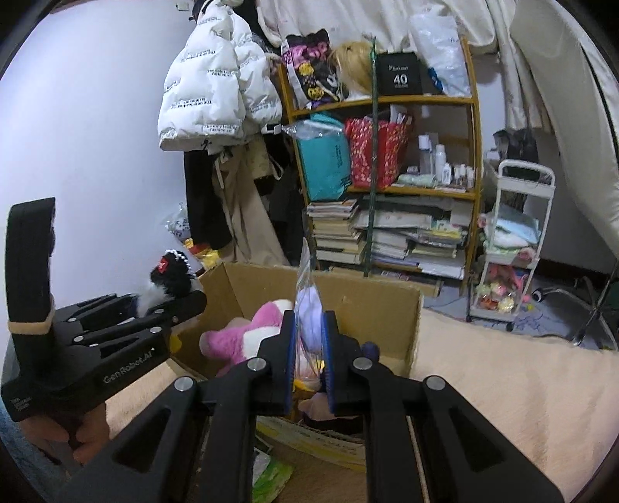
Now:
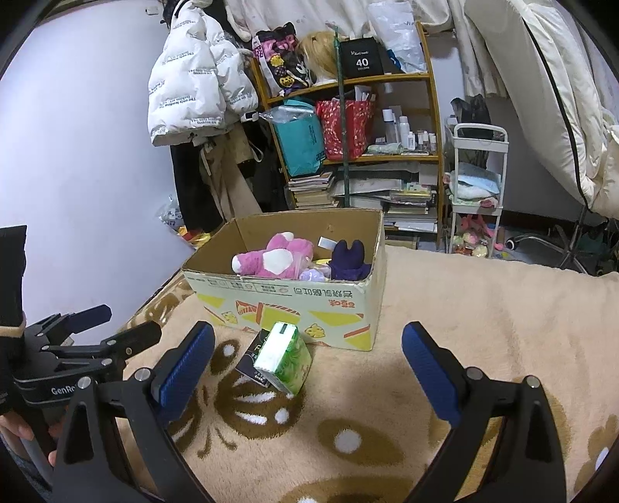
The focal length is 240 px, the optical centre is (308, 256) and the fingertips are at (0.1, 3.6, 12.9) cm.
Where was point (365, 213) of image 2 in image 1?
[397, 290]
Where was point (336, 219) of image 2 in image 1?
[355, 290]
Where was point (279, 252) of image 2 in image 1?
[266, 332]
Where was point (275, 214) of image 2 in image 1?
[273, 266]
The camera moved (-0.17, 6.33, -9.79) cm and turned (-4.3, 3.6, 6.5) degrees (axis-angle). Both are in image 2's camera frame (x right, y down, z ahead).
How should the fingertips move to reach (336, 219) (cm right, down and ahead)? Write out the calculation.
Same point in image 1: (355, 290)
Lens distortion: small
With the camera's turn undone = (355, 290) rotated by (4.3, -3.6, -6.5) degrees = (342, 267)
Shift in y = 267 - 219 = 48 px
Pixels from centre = 267 - 256 = 11 px
Depth = (focal length * move down - pixels from centre * move ahead) / shift = (240 * 6.33 - 11 * (-9.79)) / 48 = (1519.2 - (-107.69)) / 48 = 1626.89 / 48 = 33.9 cm
Right of the camera ≈ 4.0 cm
Down from the camera ≈ -5.4 cm
From the fingertips = (right, down, depth) - fingertips = (4.0, -5.4, 33.9) - (0.1, 3.6, 12.9) = (3.9, -9.0, 21.0) cm
Between the fingers? no
